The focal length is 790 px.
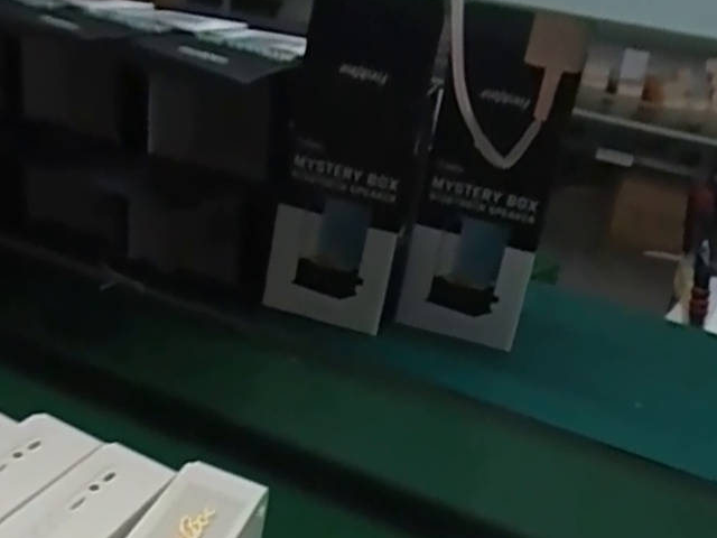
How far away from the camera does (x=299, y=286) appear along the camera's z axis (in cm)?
92.5

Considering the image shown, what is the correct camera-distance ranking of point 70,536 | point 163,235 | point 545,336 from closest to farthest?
point 70,536, point 163,235, point 545,336

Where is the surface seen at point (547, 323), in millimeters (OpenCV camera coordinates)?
(246, 71, 1036)

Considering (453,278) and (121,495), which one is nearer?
(121,495)

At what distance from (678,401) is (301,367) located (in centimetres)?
42.6

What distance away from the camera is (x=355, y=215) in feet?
2.82

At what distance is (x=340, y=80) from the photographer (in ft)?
2.77

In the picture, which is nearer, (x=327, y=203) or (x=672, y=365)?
(x=327, y=203)

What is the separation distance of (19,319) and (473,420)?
64.4cm

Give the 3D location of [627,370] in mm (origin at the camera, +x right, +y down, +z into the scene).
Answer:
(320, 121, 945)

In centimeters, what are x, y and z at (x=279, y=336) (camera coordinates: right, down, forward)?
(-9.1, 7.8, 91.8)

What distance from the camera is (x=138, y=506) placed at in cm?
45.1

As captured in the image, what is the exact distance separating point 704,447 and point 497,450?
0.24m

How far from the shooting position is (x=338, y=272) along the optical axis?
35.51 inches

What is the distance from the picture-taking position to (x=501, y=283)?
0.92 meters

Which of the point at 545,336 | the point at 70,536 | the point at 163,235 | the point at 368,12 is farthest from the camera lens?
the point at 545,336

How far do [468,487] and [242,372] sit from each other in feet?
0.91

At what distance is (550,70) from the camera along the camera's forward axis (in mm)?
455

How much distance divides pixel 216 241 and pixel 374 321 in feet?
0.67

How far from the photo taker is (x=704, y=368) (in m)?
1.04

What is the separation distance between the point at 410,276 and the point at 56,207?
44.2 centimetres

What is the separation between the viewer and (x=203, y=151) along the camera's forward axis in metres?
0.90

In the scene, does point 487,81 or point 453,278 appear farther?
point 453,278
